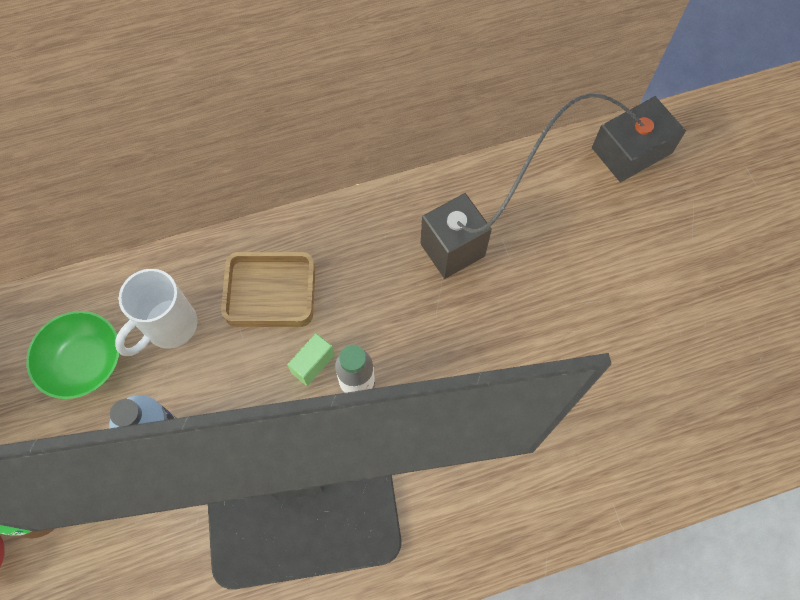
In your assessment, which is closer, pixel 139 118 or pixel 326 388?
pixel 326 388

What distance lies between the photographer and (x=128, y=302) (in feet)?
3.00

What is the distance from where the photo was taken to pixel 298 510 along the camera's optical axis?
885 mm

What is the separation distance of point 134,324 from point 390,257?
1.109ft

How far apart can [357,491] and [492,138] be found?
955mm

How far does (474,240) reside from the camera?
942mm

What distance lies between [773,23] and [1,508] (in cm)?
220.5

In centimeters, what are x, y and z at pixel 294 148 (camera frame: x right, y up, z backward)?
(-19.9, 28.6, -142.1)

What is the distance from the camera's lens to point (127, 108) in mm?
1184

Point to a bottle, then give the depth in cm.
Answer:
[354, 369], 84.8 cm

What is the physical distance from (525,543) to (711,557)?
88.0 cm

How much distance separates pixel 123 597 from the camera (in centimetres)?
85.9

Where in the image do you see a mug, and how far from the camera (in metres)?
[150, 303], 0.972 metres

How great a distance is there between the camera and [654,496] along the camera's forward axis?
901 mm

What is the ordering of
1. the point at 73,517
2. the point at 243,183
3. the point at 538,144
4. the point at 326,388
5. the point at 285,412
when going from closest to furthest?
the point at 285,412 → the point at 73,517 → the point at 538,144 → the point at 326,388 → the point at 243,183

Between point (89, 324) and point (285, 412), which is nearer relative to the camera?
point (285, 412)

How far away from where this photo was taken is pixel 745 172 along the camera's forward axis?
106.8cm

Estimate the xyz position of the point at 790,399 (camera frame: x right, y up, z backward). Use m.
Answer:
(0.490, -0.125, -0.945)

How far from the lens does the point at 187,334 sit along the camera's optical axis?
0.96m
